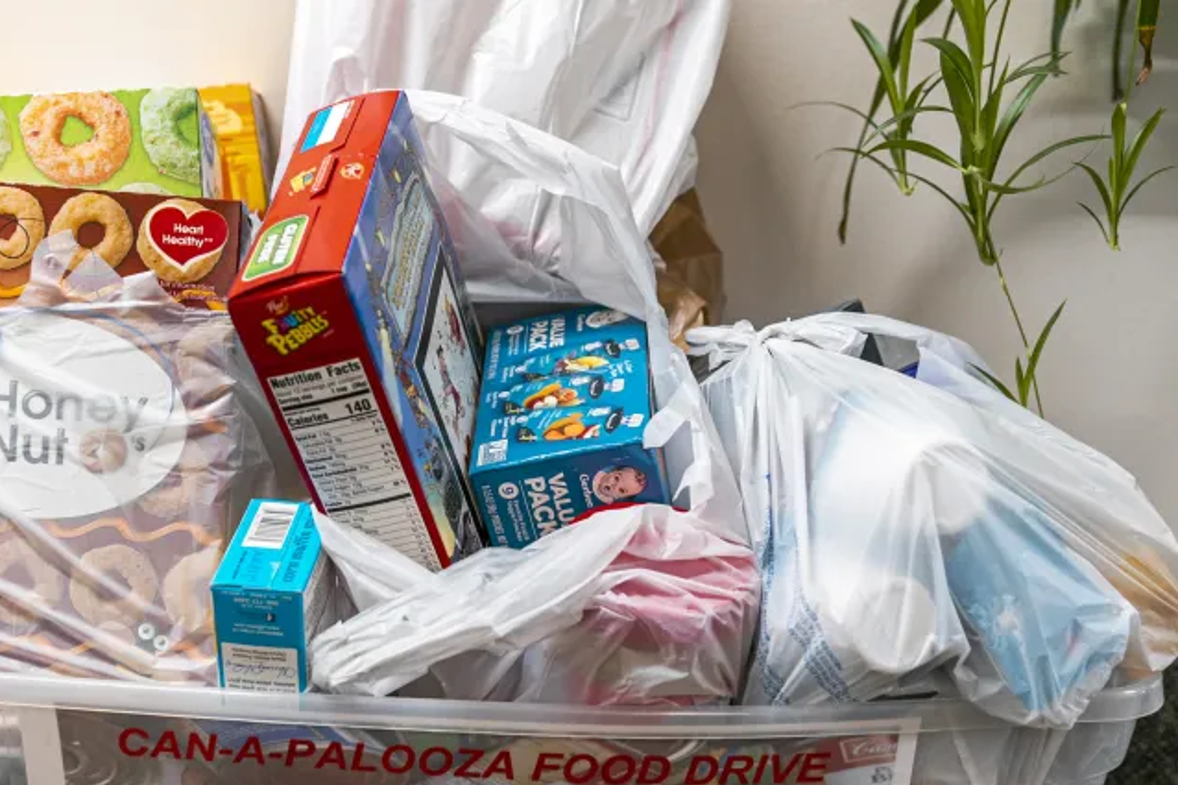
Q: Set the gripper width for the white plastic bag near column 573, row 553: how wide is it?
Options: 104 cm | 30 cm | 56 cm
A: 30 cm
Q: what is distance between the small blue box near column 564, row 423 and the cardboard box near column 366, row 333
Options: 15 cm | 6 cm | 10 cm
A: 15 cm
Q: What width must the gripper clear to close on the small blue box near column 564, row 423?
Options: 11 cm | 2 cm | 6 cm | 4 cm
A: 11 cm
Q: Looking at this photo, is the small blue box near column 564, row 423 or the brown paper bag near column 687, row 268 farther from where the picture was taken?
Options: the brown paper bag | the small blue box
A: the brown paper bag
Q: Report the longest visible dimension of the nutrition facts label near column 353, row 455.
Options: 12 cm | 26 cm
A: 12 cm
